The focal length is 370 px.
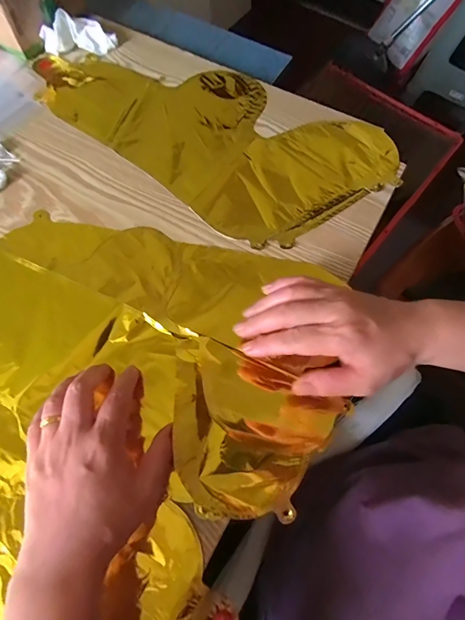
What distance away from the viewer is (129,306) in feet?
1.144

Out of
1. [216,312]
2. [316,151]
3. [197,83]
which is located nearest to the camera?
[216,312]

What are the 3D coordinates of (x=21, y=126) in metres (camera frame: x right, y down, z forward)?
(-0.258, -0.225, 0.450)

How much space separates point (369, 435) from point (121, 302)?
0.320m

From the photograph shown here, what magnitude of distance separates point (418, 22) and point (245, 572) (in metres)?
2.061

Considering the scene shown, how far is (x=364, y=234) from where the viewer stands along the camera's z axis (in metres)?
0.391

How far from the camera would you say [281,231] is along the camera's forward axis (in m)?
0.391

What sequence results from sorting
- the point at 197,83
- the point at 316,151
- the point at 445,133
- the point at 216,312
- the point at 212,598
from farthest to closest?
1. the point at 445,133
2. the point at 197,83
3. the point at 316,151
4. the point at 216,312
5. the point at 212,598

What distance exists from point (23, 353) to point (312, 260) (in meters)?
0.291

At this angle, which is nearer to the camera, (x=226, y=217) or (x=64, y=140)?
(x=226, y=217)

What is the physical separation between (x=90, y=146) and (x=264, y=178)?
0.692 ft

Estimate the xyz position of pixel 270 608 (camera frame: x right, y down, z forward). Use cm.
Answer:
(3.7, 28.9, 35.6)

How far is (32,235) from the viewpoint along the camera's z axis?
38.6 centimetres

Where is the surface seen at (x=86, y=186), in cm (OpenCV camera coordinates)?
(-16.5, -13.9, 41.4)

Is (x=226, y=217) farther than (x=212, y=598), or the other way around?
(x=226, y=217)

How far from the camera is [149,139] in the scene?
17.44 inches

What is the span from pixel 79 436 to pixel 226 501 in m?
0.122

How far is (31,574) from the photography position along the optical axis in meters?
0.216

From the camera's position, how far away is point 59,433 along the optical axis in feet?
0.856

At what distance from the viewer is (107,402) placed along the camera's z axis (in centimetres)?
27.7

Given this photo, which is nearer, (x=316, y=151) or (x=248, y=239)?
(x=248, y=239)

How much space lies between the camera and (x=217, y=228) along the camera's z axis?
0.394m

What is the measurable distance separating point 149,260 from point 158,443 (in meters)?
0.181
